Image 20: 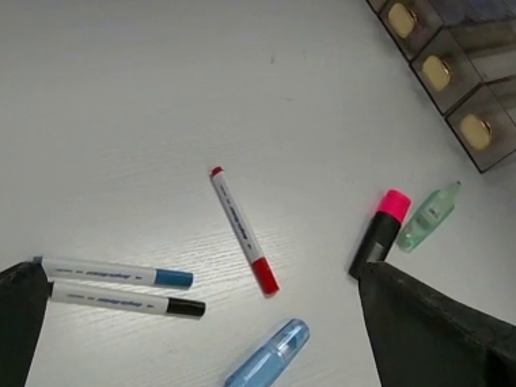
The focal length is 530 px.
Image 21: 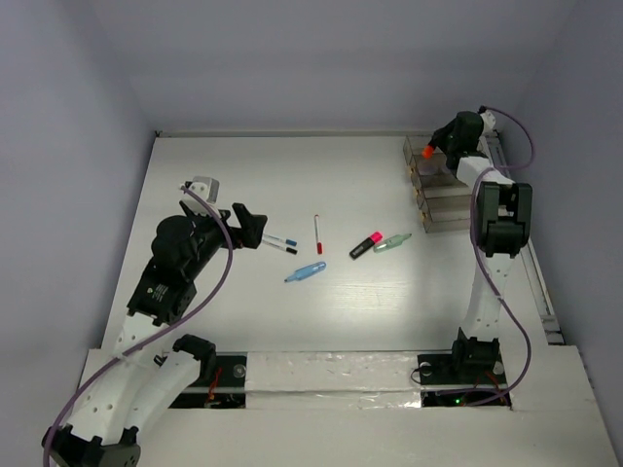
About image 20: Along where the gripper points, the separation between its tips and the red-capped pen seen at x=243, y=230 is 8 in.
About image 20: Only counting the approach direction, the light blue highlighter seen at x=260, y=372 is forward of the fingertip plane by 3 in.
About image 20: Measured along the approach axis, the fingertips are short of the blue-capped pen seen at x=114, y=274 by 5 in.
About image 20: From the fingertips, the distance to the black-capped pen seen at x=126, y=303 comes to 10 in.
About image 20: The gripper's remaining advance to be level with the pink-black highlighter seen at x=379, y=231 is 8 in.
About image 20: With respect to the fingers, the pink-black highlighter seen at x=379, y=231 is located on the right.
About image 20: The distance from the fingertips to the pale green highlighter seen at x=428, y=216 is 17 in.
